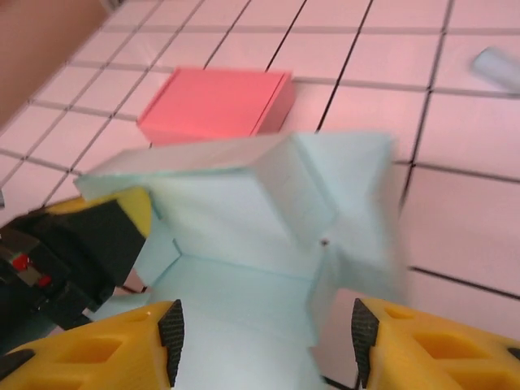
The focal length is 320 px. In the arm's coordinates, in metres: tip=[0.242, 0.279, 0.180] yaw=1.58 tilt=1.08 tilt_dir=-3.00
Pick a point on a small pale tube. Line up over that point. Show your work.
Small pale tube: at (491, 64)
Spot straight below the gripper: (325, 375)
Error right in the picture ≈ 0.195 m
Error up in the picture ≈ 0.258 m
Picture right, in the arm's axes = (cos(yaw), sin(yaw)) = (cos(1.58), sin(1.58)) = (-0.009, 1.000)
Picture up, in the arm's axes = (-sin(yaw), cos(yaw)) = (-1.000, -0.009)
Move = error right × picture right + error up × picture up = 0.195 × (-0.009, 1.000) + 0.258 × (-1.000, -0.009) = (-0.260, 0.193) m
Target = tip + move = (0.242, 0.279) + (-0.260, 0.193) = (-0.018, 0.472) m
Length of the move = √((-0.260)² + 0.193²) = 0.324 m
Lined up to begin with (within 0.02 m)? 0.324 ≥ 0.02, so no
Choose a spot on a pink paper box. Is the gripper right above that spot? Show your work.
Pink paper box: at (203, 105)
Spot straight below the gripper: (325, 375)
Error right in the picture ≈ -0.097 m
Error up in the picture ≈ 0.260 m
Picture right, in the arm's axes = (cos(yaw), sin(yaw)) = (cos(1.58), sin(1.58)) = (-0.009, 1.000)
Picture up, in the arm's axes = (-sin(yaw), cos(yaw)) = (-1.000, -0.009)
Move = error right × picture right + error up × picture up = -0.097 × (-0.009, 1.000) + 0.260 × (-1.000, -0.009) = (-0.259, -0.099) m
Target = tip + move = (0.242, 0.279) + (-0.259, -0.099) = (-0.017, 0.180) m
Length of the move = √((-0.259)² + (-0.099)²) = 0.277 m
Lined up (within 0.02 m)? 0.277 ≥ 0.02, so no
